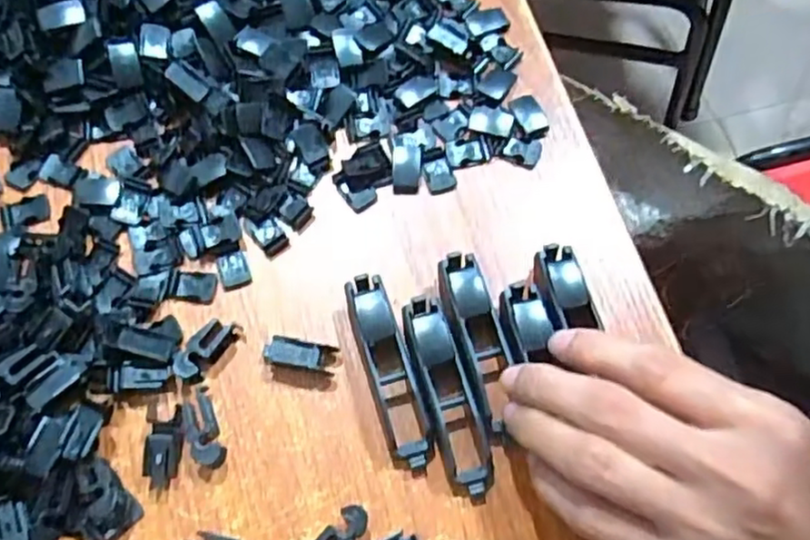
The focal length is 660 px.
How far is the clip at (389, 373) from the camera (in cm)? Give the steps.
Opposite edges: (360, 276), (420, 471)
Real size ≈ 7.8 cm
Apparent size = sqrt((420 - 360)^2 + (471 - 276)^2) = 204 px
Distance = focal length * real size / apparent size = 660 * 7.8 / 204 = 25.2 cm
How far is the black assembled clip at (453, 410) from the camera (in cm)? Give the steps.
Opposite edges: (413, 298), (481, 497)
Real size ≈ 8.0 cm
Apparent size = sqrt((481 - 413)^2 + (497 - 298)^2) = 210 px
Distance = focal length * real size / apparent size = 660 * 8.0 / 210 = 25.1 cm
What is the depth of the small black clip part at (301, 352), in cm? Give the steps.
Opposite edges: (263, 350), (336, 359)
Real size ≈ 2.9 cm
Apparent size = sqrt((336 - 263)^2 + (359 - 350)^2) = 74 px
Distance = focal length * real size / apparent size = 660 * 2.9 / 74 = 25.9 cm
